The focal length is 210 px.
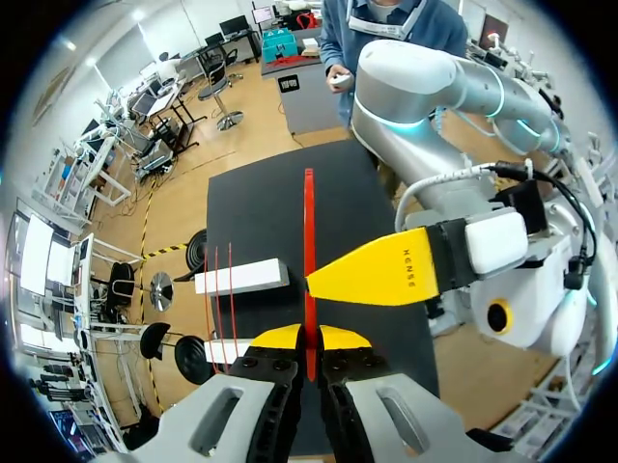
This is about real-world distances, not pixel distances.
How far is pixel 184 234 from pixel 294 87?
1620mm

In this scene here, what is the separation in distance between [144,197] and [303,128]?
84.82 inches

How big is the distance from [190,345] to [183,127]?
2800mm

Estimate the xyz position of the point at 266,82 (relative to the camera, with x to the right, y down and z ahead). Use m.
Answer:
(-0.721, -2.373, 2.376)

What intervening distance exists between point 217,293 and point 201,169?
1895 mm

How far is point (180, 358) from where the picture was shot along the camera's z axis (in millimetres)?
897

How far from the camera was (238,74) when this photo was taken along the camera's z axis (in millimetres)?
2518

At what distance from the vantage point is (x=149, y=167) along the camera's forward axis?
188.9 centimetres

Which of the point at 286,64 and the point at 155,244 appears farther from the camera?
the point at 155,244

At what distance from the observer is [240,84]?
248.4 cm

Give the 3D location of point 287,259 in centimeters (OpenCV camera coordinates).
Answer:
(-8.4, 6.9, 65.3)

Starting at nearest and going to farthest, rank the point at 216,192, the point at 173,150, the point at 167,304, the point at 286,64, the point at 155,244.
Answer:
the point at 216,192, the point at 286,64, the point at 167,304, the point at 155,244, the point at 173,150

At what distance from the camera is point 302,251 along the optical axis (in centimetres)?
65.8

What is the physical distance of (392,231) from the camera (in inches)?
25.35

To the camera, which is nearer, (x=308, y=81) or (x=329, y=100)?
(x=308, y=81)

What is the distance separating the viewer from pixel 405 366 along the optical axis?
19.60 inches

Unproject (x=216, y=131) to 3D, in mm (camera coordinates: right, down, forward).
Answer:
(-1206, -1335, 2094)

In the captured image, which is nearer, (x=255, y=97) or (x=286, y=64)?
(x=286, y=64)

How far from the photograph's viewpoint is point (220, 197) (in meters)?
0.769

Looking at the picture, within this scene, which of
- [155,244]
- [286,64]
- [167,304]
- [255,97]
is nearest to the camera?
[286,64]

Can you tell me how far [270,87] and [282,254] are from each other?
2.809 m

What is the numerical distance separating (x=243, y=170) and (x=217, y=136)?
5.875 feet

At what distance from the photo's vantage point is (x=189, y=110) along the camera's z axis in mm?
2462
